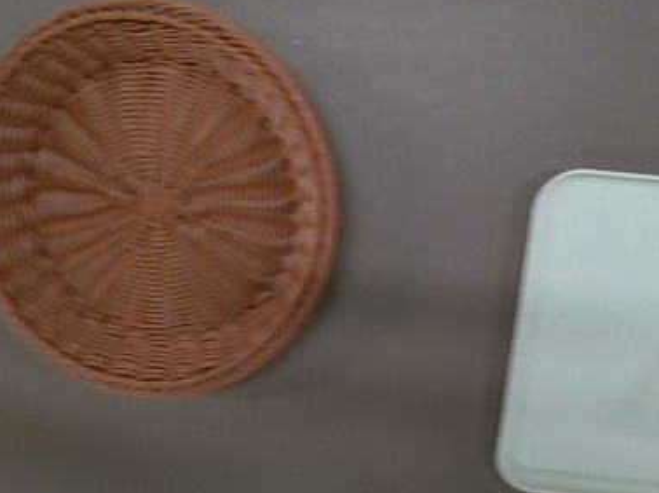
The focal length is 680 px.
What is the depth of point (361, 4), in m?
0.50
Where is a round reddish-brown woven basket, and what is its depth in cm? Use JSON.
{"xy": [150, 202], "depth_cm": 53.7}
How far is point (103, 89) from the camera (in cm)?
51.9
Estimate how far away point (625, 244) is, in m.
0.52
